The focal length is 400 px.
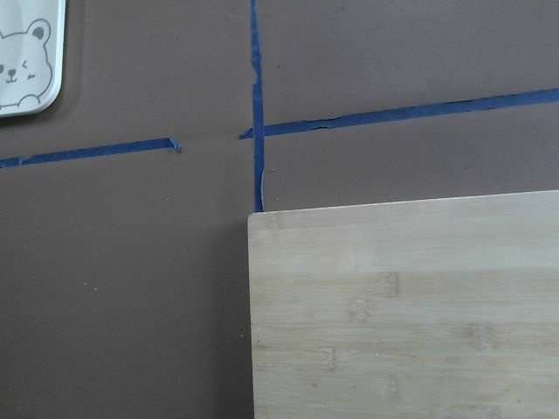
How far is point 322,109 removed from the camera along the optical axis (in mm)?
349

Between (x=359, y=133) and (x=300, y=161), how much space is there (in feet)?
0.18

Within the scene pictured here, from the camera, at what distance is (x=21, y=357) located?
0.41m

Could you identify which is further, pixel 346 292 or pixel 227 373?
pixel 227 373

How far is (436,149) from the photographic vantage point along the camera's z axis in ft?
1.05

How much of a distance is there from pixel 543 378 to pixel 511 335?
0.03 meters

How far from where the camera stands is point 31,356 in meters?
0.40

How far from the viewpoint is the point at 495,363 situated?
28.2cm

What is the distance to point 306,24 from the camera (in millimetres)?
360

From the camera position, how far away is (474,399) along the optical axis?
0.28 m

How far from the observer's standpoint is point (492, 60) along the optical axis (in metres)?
0.32

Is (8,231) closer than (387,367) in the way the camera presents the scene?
No

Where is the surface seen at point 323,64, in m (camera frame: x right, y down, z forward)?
(0.038, -0.126, 0.352)

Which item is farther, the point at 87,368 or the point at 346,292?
the point at 87,368

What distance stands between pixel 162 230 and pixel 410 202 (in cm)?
22.4

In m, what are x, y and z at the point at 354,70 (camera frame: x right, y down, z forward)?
(0.064, -0.118, 0.345)

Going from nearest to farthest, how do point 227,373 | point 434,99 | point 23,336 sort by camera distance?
1. point 434,99
2. point 227,373
3. point 23,336

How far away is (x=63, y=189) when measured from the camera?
41.2cm

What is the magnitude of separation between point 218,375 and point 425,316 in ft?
0.60

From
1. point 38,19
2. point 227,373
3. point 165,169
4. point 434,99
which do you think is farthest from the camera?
point 38,19

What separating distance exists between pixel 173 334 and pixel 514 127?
33.3cm

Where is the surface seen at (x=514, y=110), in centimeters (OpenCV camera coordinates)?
(18.1, -7.5, 31.0)

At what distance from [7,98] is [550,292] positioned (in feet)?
1.77
